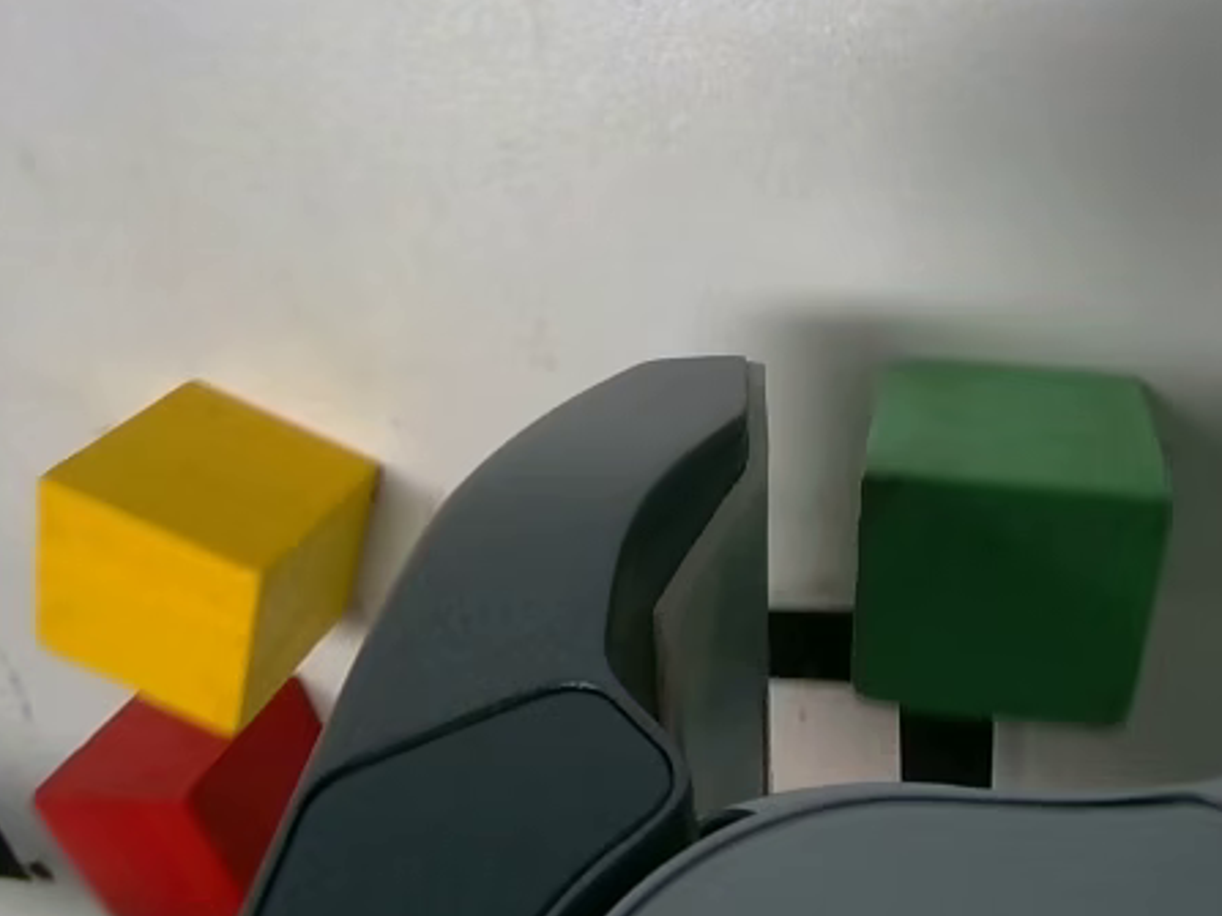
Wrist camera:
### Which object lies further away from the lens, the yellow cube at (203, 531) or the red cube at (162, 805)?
the red cube

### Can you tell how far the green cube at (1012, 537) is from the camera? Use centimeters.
13.1 cm

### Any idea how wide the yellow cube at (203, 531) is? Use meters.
0.054 m

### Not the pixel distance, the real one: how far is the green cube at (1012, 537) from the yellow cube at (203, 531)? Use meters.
0.130 m

